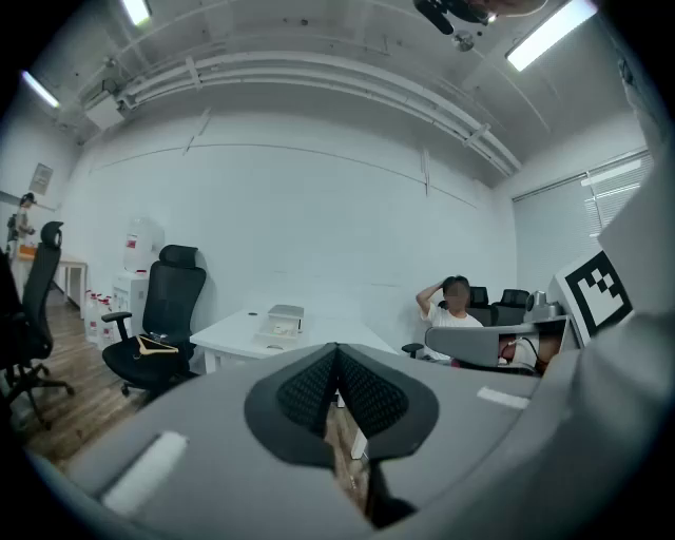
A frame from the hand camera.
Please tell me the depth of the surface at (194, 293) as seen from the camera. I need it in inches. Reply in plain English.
The surface at (194, 293) has a depth from the camera of 35.3 in.

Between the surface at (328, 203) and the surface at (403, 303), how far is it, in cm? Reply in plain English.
The vector from the surface at (403, 303) to the surface at (328, 203) has a length of 105.8 cm.

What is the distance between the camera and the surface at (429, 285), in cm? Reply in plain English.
The surface at (429, 285) lies at roughly 137.5 cm from the camera.

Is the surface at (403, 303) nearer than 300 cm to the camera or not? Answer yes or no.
Yes

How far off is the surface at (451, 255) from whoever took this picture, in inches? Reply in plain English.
The surface at (451, 255) is at a depth of 57.3 in.

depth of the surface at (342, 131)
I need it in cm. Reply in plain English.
Relative to the camera, the surface at (342, 131) sits at a depth of 130.4 cm.

